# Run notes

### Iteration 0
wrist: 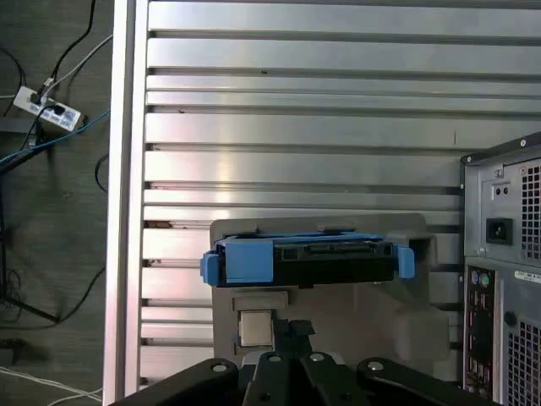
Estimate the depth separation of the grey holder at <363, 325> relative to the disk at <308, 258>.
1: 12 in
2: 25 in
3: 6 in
3: 6 in

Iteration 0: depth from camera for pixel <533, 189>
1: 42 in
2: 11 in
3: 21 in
2: 11 in


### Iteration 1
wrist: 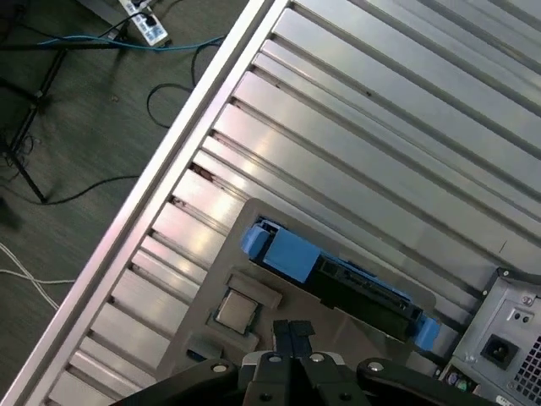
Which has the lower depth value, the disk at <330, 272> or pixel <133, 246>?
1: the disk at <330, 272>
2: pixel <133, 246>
1: the disk at <330, 272>

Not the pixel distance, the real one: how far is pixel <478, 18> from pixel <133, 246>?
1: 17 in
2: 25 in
1: 17 in

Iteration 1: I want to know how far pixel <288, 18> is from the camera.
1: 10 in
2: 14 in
2: 14 in

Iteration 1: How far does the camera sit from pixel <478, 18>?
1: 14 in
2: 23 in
1: 14 in

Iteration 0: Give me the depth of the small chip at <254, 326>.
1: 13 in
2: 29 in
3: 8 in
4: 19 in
1: 13 in

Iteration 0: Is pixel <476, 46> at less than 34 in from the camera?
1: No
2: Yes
2: Yes

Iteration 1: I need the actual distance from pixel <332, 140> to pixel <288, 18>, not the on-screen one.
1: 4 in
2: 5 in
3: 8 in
2: 5 in

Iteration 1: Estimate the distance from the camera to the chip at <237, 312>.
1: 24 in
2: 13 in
2: 13 in

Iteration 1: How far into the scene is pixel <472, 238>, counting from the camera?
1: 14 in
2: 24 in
1: 14 in

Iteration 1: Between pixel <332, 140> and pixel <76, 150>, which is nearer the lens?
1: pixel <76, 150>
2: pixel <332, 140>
2: pixel <332, 140>

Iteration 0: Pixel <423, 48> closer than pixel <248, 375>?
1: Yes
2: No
2: No

